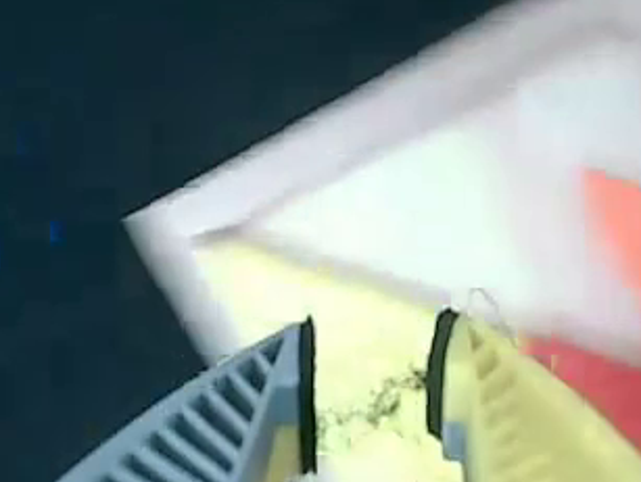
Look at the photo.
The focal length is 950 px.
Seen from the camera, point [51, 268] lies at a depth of two hundred thirteen millimetres.
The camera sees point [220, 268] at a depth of two hundred eight millimetres.
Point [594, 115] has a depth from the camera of one hundred ninety-eight millimetres.
